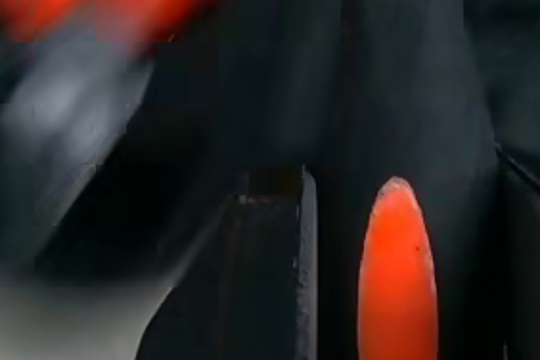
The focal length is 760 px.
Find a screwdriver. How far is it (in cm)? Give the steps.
Location: (403, 230)
Opposite edges: (333, 119), (490, 116)
Span in pixels = √((490 − 333)² + (119 − 116)²) = 157 px
Actual span ≈ 1.7 cm
Depth = focal length × actual span ÷ span in pixels = 760 × 1.7 ÷ 157 = 8.2 cm
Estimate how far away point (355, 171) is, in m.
0.081
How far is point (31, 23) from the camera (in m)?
0.166
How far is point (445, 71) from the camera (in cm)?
8.3
